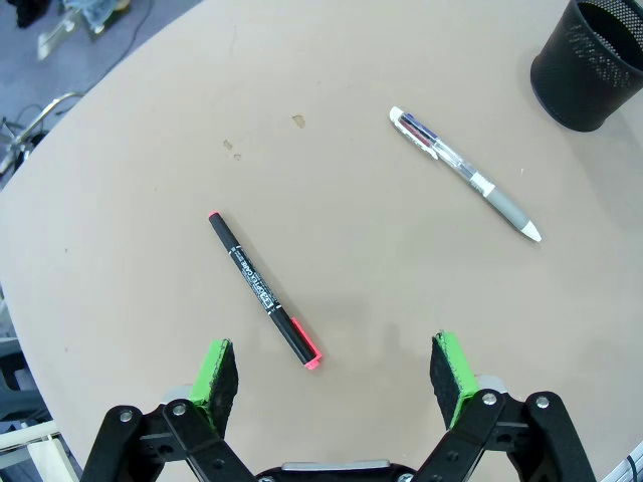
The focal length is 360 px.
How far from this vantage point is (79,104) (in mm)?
308

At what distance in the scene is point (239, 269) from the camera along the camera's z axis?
0.832ft

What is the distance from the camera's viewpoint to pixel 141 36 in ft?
3.996

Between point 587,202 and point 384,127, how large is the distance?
17.0 centimetres

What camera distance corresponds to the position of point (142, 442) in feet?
0.274

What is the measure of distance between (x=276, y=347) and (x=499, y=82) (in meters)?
0.267

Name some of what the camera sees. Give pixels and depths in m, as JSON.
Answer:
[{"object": "silver-white pen", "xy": [463, 173], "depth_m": 0.238}]

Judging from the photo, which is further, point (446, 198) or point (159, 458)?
point (446, 198)

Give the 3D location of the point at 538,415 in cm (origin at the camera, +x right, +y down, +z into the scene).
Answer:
(5.9, 4.6, 7.9)

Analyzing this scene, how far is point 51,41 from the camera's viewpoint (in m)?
1.348

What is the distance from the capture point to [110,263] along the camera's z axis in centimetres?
27.8

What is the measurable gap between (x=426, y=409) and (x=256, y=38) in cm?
32.9

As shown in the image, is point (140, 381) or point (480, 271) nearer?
point (480, 271)

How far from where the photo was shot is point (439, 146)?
24.2 centimetres

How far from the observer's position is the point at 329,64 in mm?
270

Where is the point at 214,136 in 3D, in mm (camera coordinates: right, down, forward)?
(-86, -89, 277)

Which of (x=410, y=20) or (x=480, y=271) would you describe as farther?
(x=410, y=20)

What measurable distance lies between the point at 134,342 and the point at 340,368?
0.170m
